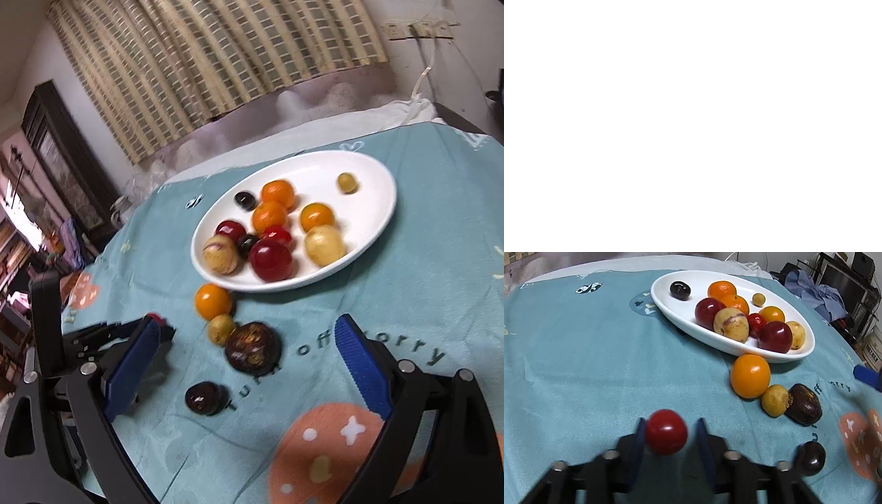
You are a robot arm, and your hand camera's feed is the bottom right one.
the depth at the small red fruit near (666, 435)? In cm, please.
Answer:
10.2
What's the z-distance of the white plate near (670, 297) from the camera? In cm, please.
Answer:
23.9
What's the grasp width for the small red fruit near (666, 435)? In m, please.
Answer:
0.027
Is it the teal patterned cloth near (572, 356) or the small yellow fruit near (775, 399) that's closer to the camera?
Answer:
small yellow fruit
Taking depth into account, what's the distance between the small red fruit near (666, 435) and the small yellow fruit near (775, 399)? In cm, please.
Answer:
9.7
